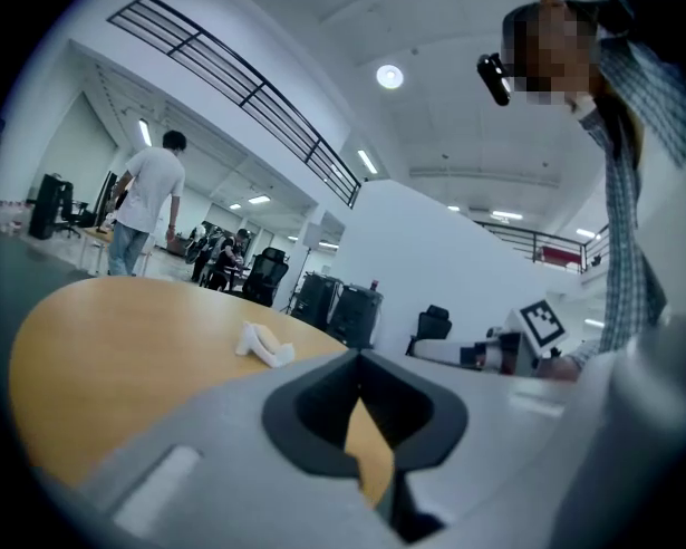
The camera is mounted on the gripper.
Need depth of point (x=368, y=251) from the camera.
A: 3.2 m
B: 6.4 m
C: 4.5 m
=> A: 3.2 m
quick check: point (x=266, y=224) or point (x=480, y=295) closer to cam?
A: point (x=480, y=295)
B: point (x=266, y=224)
=> A: point (x=480, y=295)
How much distance lies between point (x=397, y=267) and point (x=477, y=191), point to point?
A: 4.8 m
B: 9.9 m
C: 20.6 m
=> A: 4.8 m
distance from camera to point (x=403, y=191)?
A: 3.0 m
B: 1.4 m
C: 6.5 m
D: 0.6 m
=> A: 3.0 m
how far away is point (x=312, y=182) from the camera in this shot
A: 2.8 m
B: 1.5 m
C: 9.4 m
D: 5.1 m
=> A: 2.8 m
